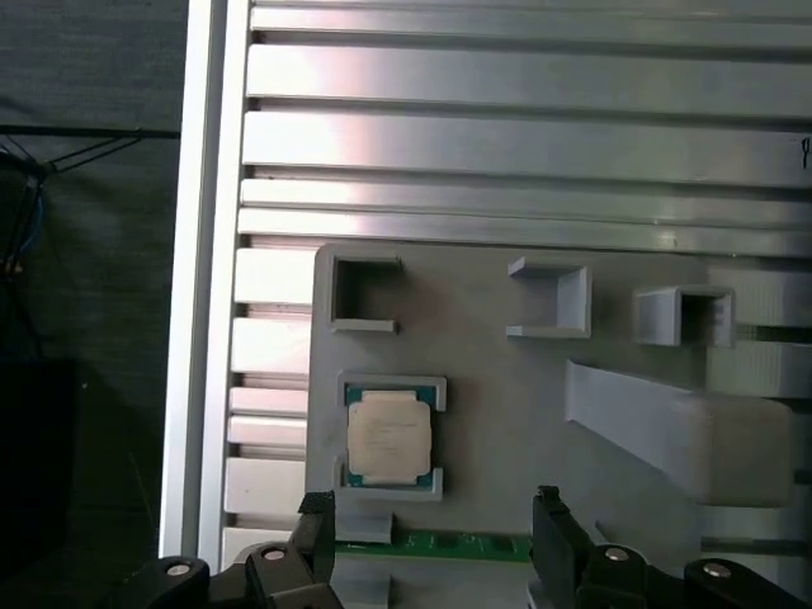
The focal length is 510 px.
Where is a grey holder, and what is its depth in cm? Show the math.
Pixel: (675, 316)
Edge pixels: (635, 316), (733, 316)
Size in pixels = 733 - 635 = 98 px
Physical size ~ 4.7 cm
Depth = focal length * physical size / size in pixels = 510 * 4.7 / 98 = 24.5 cm
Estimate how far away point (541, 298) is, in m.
0.278
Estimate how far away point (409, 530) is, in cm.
27.3
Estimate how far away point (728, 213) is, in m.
0.283
